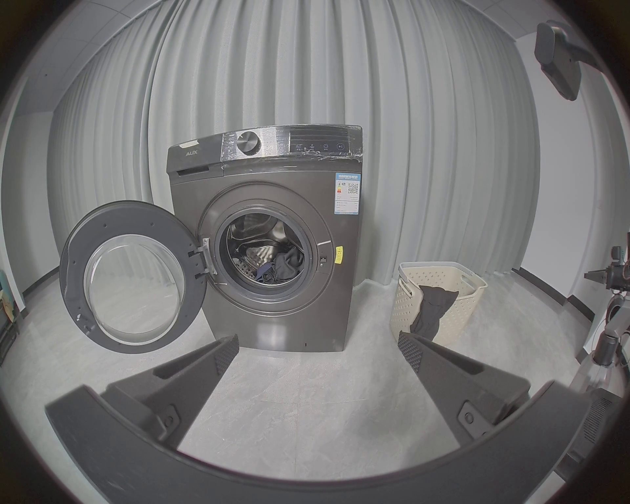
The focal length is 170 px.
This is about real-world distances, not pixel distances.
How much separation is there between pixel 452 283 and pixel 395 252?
42.3 centimetres

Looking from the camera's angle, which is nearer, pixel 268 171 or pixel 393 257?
pixel 268 171

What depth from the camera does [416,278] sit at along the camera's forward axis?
2.517ft

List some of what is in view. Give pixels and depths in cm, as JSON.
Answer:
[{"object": "machine", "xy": [275, 197], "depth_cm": 44.8}]

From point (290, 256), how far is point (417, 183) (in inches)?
35.76

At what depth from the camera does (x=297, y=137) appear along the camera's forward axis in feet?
1.242

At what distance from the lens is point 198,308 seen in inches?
19.14

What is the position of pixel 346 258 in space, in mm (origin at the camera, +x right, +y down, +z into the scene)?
(93, 22, 503)

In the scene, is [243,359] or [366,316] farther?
[366,316]

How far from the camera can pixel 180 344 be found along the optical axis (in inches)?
25.16

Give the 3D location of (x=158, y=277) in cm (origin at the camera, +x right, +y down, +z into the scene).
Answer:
(-44.6, 7.6, 37.6)

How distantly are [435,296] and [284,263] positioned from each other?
56.3cm

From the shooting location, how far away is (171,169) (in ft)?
1.277

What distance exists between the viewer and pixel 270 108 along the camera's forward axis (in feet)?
2.565

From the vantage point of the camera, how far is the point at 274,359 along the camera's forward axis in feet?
2.124

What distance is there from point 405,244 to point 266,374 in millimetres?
1111

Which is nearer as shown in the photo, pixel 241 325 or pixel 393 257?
pixel 241 325

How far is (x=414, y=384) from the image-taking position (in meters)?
0.505
